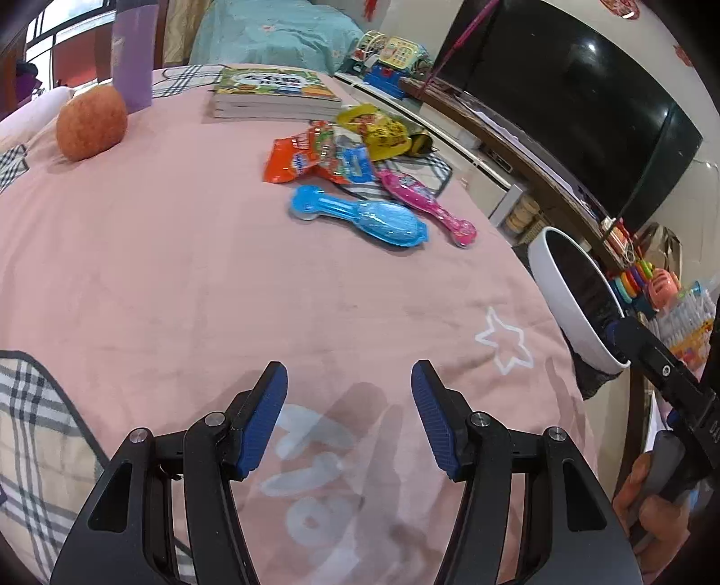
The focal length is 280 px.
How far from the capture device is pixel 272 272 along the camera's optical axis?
15.0 cm

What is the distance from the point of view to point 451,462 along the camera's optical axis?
6.5cm

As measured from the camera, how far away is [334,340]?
138 mm

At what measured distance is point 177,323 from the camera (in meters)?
0.117

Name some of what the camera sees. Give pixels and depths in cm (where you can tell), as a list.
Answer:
- blue blister pack (360, 221): 18.3 cm
- pink blister pack (428, 203): 21.7 cm
- pink blanket (180, 270): 13.3 cm
- purple cup (133, 59)
- apple (92, 124)
- TV (563, 104)

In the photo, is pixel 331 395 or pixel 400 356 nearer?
pixel 331 395

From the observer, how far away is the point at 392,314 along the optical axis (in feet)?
0.515

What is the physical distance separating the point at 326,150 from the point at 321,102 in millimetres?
132

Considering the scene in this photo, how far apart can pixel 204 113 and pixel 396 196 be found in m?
0.243

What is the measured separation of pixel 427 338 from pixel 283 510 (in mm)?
118

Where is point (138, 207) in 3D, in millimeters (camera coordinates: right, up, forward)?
(-146, 62, 146)

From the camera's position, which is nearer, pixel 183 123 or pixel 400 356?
pixel 400 356

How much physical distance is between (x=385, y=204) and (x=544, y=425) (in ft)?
0.659

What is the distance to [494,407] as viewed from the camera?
0.140 m

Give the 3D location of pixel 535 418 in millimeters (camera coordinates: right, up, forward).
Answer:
(127, -84, 143)

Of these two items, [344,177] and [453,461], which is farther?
[344,177]

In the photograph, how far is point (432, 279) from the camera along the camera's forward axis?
182mm

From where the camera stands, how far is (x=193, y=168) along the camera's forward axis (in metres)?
0.180
